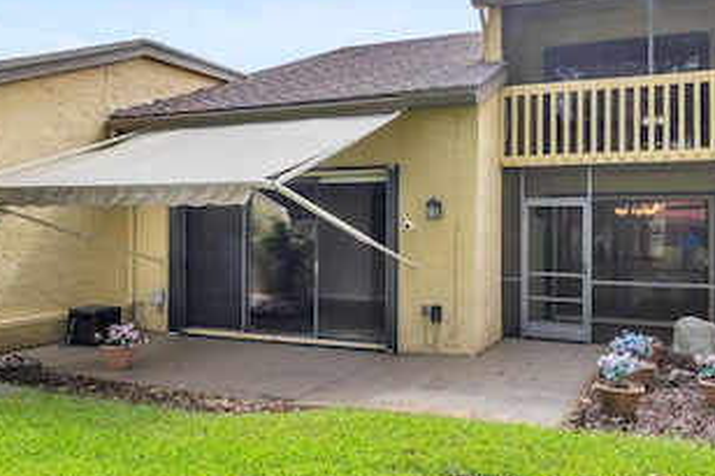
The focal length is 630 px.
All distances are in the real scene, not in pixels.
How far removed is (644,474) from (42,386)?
8972 millimetres

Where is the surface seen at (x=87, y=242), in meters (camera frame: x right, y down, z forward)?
(-6.12, 0.11, 15.45)

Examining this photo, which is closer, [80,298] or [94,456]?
[94,456]

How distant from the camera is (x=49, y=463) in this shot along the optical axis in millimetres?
6690

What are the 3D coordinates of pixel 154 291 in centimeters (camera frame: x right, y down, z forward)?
(-475, 129, 1585)

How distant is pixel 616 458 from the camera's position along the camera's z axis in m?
6.26

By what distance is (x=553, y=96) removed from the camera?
42.5 feet

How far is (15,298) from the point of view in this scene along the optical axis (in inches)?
555

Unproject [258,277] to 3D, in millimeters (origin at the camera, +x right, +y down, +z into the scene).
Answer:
(-2125, 894, 14614)

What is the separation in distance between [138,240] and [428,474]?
11.7m

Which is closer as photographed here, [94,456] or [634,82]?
[94,456]

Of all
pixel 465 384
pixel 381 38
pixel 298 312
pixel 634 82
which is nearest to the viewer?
pixel 465 384

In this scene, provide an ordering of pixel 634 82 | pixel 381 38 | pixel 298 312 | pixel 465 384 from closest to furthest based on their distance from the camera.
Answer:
pixel 465 384
pixel 634 82
pixel 298 312
pixel 381 38

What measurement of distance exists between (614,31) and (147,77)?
38.6ft

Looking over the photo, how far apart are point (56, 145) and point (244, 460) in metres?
10.9

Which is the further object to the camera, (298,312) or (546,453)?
(298,312)

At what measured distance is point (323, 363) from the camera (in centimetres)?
1205

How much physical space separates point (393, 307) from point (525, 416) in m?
4.93

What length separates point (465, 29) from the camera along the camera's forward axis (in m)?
18.5

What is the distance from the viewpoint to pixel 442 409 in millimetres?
8726

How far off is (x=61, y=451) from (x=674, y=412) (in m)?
7.57

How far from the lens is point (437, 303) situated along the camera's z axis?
12.4 m

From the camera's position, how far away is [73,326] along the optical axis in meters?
14.6
